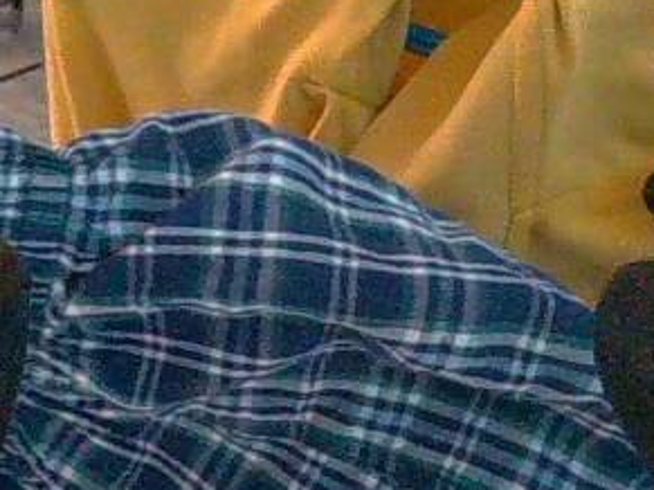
Input: How far from the camera would you say point (203,407) is?
Output: ~16.2 centimeters.
Input: how far past point (241,396) is point (493,221), depth-wise
Output: ~10.3 centimeters.
Input: Estimate how far from the lens point (625,243) is.
Output: ~26.6 centimeters.
Input: So which is further, point (502,93) or point (124,248)?
Output: Point (502,93).
Input: Distance of point (205,234) from the lens?
Output: ~13.8 centimeters.
Input: Estimate, in the real 3D scene, the distance from point (124,248) to point (203,407).
Output: ~3.9 centimeters.
Input: how far is point (625,243) from point (493,221) in real life
Output: ~3.8 centimeters.
